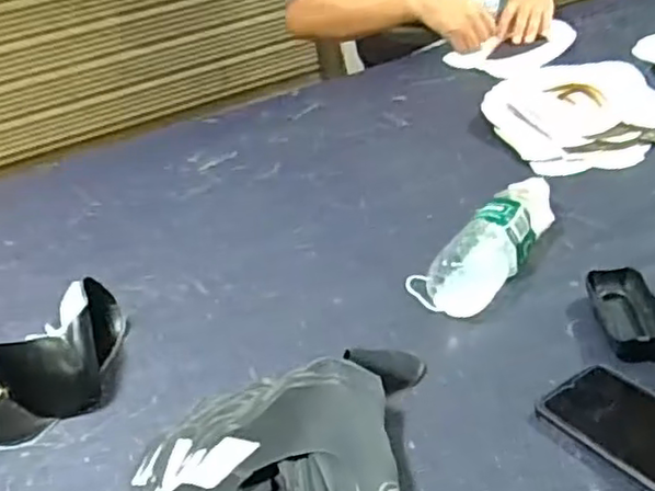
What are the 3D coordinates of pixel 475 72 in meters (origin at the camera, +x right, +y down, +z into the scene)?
(0.235, -0.270, 1.174)

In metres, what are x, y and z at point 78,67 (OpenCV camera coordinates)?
(-0.666, -0.476, 2.148)

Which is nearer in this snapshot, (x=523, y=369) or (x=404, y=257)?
(x=523, y=369)

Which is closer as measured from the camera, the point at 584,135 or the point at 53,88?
the point at 584,135

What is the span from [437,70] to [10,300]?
739mm

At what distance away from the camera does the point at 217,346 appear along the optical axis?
0.704m

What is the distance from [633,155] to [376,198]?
32.2 cm

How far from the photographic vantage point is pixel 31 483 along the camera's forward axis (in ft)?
1.920

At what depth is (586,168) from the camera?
899 mm

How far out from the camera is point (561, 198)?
847 millimetres

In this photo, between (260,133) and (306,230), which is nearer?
(306,230)

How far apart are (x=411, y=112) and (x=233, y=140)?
10.18 inches

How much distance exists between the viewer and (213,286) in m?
0.790

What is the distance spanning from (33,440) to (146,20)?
177.0cm

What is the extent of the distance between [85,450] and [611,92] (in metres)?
0.812

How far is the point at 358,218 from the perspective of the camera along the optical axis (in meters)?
0.878

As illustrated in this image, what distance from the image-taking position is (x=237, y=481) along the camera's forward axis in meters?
0.479

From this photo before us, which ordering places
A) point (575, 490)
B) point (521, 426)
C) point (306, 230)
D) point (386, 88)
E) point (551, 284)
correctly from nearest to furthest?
point (575, 490), point (521, 426), point (551, 284), point (306, 230), point (386, 88)

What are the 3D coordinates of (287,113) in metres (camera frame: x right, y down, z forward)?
(-0.058, -0.198, 1.158)

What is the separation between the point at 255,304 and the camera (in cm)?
75.4

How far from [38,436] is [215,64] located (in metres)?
1.747

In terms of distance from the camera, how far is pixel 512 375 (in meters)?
0.605

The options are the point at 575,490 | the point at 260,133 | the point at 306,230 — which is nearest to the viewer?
the point at 575,490
